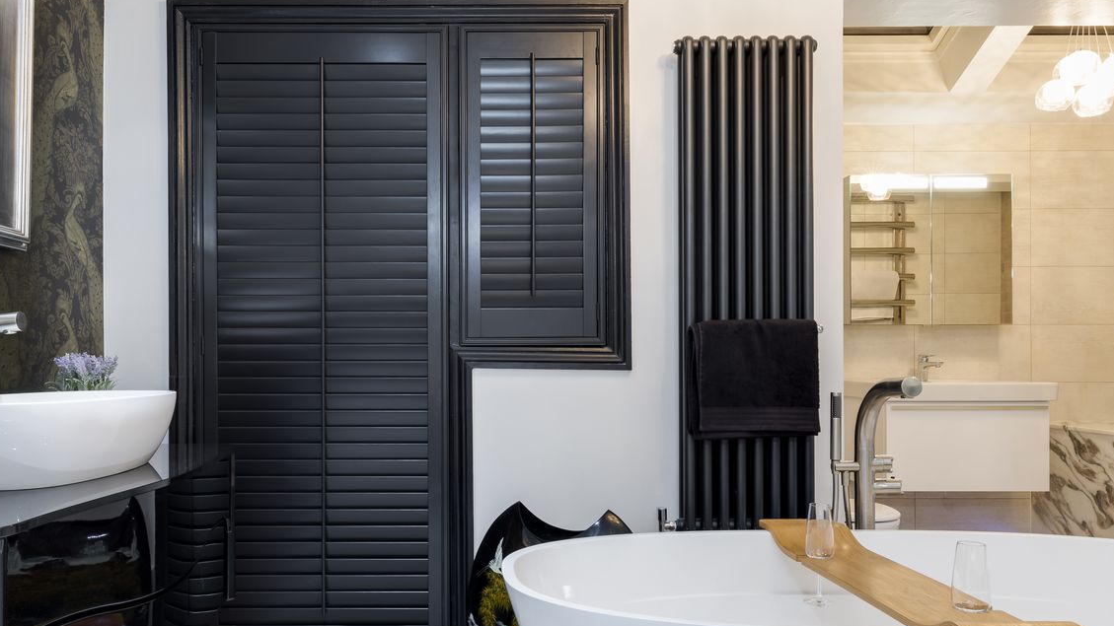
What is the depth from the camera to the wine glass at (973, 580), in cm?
168.1
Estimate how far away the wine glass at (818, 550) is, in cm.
212.1
